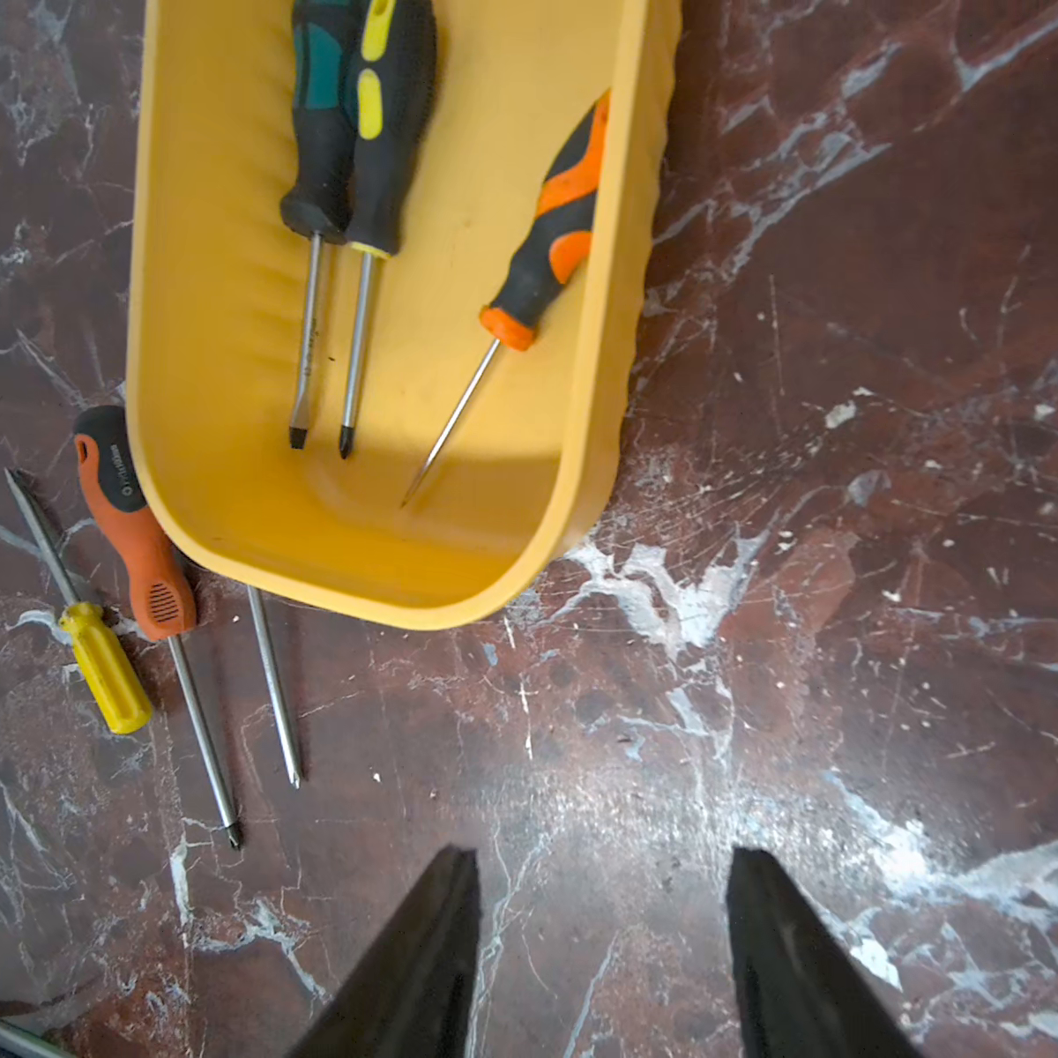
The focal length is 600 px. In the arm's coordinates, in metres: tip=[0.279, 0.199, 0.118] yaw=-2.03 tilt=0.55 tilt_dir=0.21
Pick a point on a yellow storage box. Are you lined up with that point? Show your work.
Yellow storage box: at (287, 519)
Spot straight below the gripper: (722, 682)
Gap right in the picture ≈ -0.154 m
Gap up in the picture ≈ 0.050 m
Picture right, in the arm's axes = (cos(yaw), sin(yaw)) = (cos(-2.03), sin(-2.03)) = (-0.443, -0.896)
Picture up, in the arm's axes = (-sin(yaw), cos(yaw)) = (0.896, -0.443)
Move = gap right · picture right + gap up · picture up = -0.154 · (-0.443, -0.896) + 0.050 · (0.896, -0.443) = (0.113, 0.116) m
Goal = tip + move = (0.279, 0.199) + (0.113, 0.116) = (0.392, 0.315) m
Distance to move = √(0.113² + 0.116²) = 0.162 m
Lined up (within 0.02 m)? 0.162 ≥ 0.02, so no
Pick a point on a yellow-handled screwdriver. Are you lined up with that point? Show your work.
Yellow-handled screwdriver: at (100, 655)
Spot straight below the gripper: (722, 682)
Gap right in the picture ≈ -0.301 m
Gap up in the picture ≈ -0.015 m (as if seen from straight overhead; perspective puts the point's pixel above the landing spot)
Picture right, in the arm's axes = (cos(yaw), sin(yaw)) = (cos(-2.03), sin(-2.03)) = (-0.443, -0.896)
Picture up, in the arm's axes = (-sin(yaw), cos(yaw)) = (0.896, -0.443)
Move = gap right · picture right + gap up · picture up = -0.301 · (-0.443, -0.896) + (-0.015) · (0.896, -0.443) = (0.120, 0.276) m
Goal = tip + move = (0.279, 0.199) + (0.120, 0.276) = (0.399, 0.475) m
Distance to move = √(0.120² + 0.276²) = 0.301 m
Lined up (within 0.02 m)? 0.301 ≥ 0.02, so no
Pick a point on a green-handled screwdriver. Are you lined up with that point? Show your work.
Green-handled screwdriver: at (311, 222)
Spot straight below the gripper: (722, 682)
Gap right in the picture ≈ -0.148 m
Gap up in the picture ≈ 0.152 m
Picture right, in the arm's axes = (cos(yaw), sin(yaw)) = (cos(-2.03), sin(-2.03)) = (-0.443, -0.896)
Picture up, in the arm's axes = (-sin(yaw), cos(yaw)) = (0.896, -0.443)
Move = gap right · picture right + gap up · picture up = -0.148 · (-0.443, -0.896) + 0.152 · (0.896, -0.443) = (0.202, 0.065) m
Goal = tip + move = (0.279, 0.199) + (0.202, 0.065) = (0.481, 0.264) m
Distance to move = √(0.202² + 0.065²) = 0.212 m
Lined up (within 0.02 m)? 0.212 ≥ 0.02, so no
